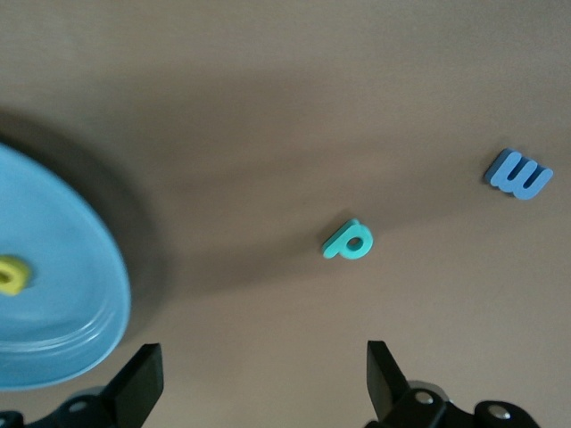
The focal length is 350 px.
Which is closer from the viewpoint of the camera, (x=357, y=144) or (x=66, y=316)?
(x=357, y=144)

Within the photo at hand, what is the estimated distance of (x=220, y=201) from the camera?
218mm

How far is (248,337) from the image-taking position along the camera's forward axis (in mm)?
278

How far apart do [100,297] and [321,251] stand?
0.16 meters

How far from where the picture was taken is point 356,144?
0.20 metres

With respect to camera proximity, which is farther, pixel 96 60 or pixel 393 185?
pixel 393 185

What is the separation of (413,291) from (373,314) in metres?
0.04

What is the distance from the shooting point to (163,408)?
316 mm

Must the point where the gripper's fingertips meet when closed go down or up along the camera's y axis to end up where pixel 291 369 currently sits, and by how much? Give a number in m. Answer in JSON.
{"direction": "down", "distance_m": 0.070}

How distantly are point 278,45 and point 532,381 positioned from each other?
37.7cm

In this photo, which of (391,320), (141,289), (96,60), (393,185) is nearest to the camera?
(96,60)

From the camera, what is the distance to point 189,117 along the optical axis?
0.19 metres

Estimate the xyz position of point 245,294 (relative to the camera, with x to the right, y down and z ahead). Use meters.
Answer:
(-0.031, 0.057, 0.256)

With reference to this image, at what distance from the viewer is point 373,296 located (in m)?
0.27

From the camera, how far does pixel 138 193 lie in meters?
0.21

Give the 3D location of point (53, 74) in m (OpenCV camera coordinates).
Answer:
(-0.121, -0.074, 0.177)

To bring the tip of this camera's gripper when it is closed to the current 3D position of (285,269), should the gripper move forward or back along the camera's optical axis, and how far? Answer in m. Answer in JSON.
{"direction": "forward", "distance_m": 0.083}

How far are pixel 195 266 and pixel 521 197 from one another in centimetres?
22.1

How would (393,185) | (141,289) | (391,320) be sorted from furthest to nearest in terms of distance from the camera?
(391,320) → (141,289) → (393,185)

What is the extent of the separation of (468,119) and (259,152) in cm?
12.5

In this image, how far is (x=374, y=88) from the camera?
19.0cm

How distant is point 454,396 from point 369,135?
0.930 feet

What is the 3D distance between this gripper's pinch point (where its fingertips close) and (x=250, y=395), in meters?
0.18

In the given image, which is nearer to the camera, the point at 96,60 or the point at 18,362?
the point at 96,60

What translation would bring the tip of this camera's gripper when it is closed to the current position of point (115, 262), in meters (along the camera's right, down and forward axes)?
(-0.093, -0.035, 0.042)

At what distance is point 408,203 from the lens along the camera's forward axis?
8.94 inches

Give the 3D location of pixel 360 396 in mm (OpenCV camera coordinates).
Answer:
(69, 169, 326)
